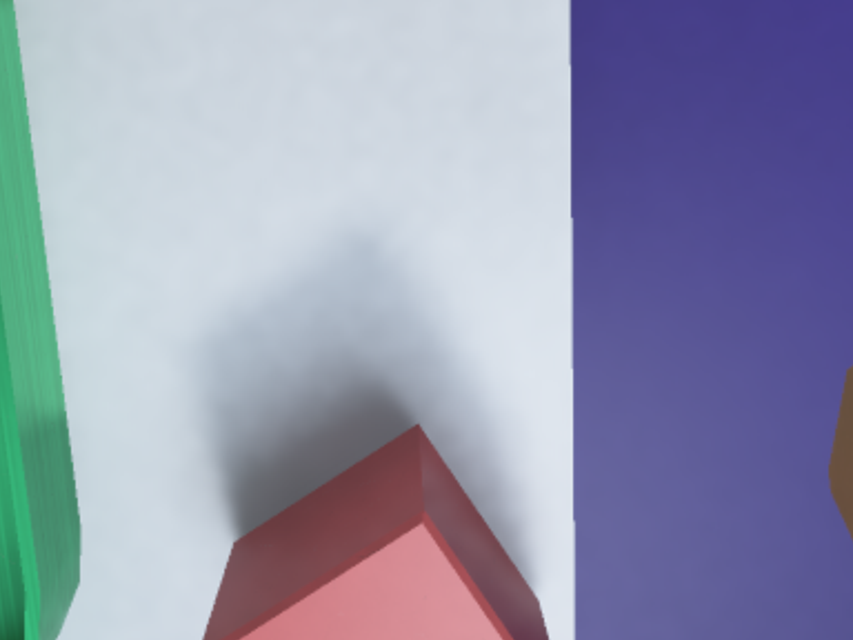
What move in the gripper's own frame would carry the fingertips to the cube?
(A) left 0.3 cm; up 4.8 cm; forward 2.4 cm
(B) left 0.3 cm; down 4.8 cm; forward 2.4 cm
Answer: B
